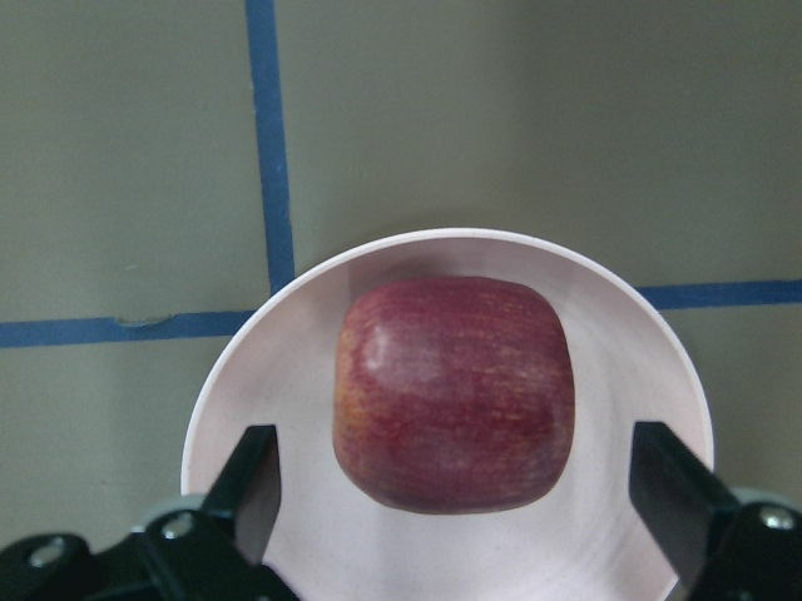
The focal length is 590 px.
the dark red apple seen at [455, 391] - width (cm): 7
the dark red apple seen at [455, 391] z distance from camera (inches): 6
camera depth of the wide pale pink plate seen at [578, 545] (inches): 10
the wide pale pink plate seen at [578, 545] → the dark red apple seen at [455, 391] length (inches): 5
